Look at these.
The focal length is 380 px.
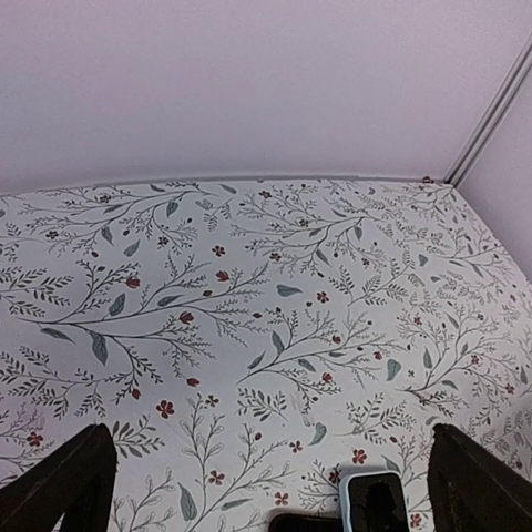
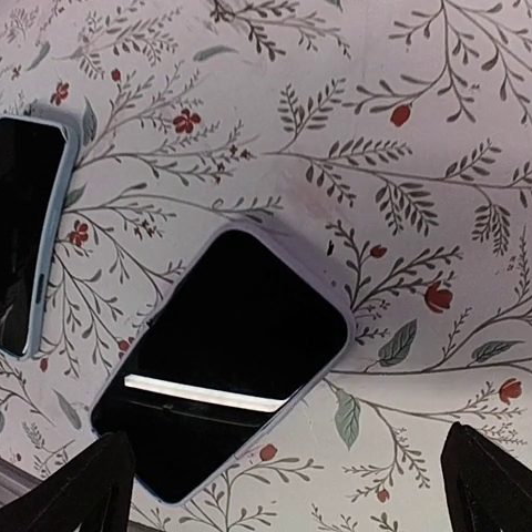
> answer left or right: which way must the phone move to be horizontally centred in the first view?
left
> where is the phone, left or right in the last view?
left
